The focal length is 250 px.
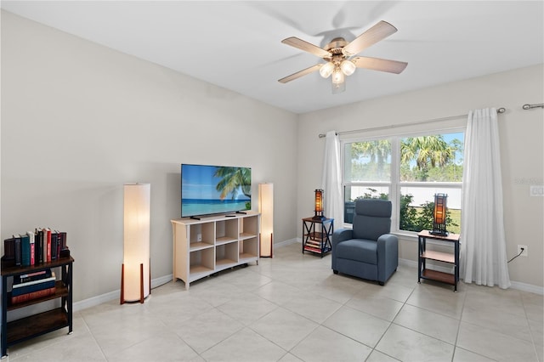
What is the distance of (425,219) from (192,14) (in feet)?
13.2

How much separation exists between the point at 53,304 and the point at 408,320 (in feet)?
10.9

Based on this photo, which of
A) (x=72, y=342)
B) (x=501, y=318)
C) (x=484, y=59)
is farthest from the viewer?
(x=484, y=59)

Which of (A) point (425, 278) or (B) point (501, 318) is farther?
(A) point (425, 278)

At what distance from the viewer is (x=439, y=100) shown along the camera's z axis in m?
3.63

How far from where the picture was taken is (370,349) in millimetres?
1956

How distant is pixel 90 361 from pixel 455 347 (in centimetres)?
274

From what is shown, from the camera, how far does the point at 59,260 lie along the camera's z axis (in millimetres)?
2123

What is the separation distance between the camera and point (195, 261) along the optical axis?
3504 millimetres

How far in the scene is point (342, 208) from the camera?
15.3 ft

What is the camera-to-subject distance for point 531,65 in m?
3.00

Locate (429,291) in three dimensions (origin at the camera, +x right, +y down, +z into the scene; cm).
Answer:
(186, 131, 299)

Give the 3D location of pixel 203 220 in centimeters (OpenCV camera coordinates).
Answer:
(-87, 50, 321)

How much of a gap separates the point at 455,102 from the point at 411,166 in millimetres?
1053

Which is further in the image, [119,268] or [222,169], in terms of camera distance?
[222,169]

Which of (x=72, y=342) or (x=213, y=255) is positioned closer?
(x=72, y=342)

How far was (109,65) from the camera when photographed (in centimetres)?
269

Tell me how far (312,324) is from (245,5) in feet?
9.10

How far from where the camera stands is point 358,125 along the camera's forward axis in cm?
445

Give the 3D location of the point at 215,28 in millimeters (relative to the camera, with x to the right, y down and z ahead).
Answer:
(-520, -1403, 2332)

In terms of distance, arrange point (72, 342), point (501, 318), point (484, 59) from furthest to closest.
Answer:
point (484, 59)
point (501, 318)
point (72, 342)

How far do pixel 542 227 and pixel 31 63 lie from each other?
5569mm

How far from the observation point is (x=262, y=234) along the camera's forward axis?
4262 millimetres
